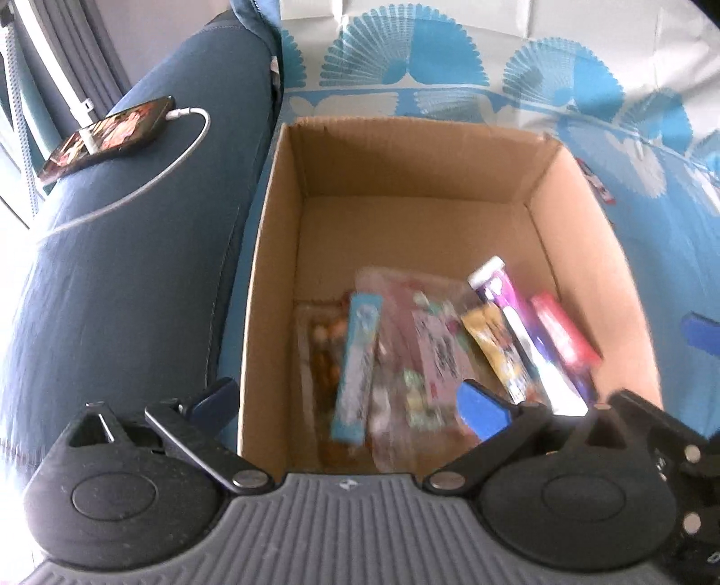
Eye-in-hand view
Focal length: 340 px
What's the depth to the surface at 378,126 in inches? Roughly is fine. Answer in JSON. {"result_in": 11}
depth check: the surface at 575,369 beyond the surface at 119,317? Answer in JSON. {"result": true}
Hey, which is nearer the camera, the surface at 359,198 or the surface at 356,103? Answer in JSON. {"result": "surface at 359,198"}
